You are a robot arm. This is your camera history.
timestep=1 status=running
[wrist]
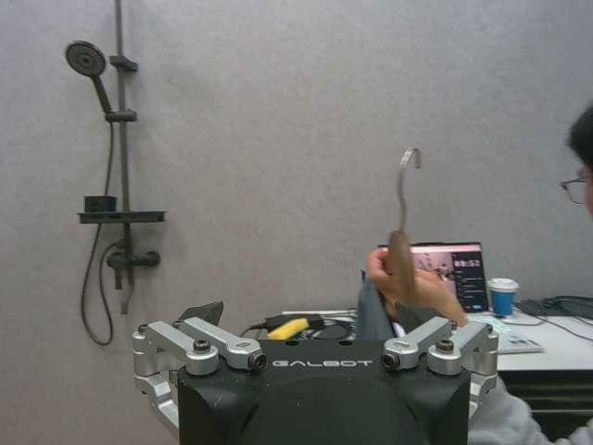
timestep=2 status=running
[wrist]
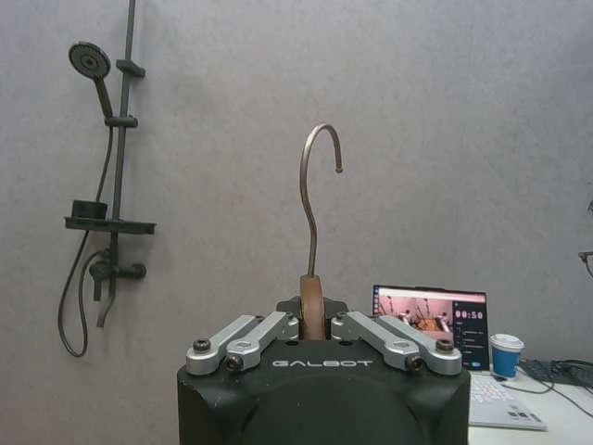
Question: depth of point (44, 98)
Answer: Depth: 1.36 m.

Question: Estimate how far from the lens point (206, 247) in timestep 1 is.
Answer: I'd say 1.39 m.

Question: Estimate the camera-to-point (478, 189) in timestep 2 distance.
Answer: Estimated at 1.24 m.

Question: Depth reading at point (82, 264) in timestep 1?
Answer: Around 1.41 m.

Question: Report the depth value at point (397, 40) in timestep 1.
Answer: Roughly 1.32 m from the viewpoint.

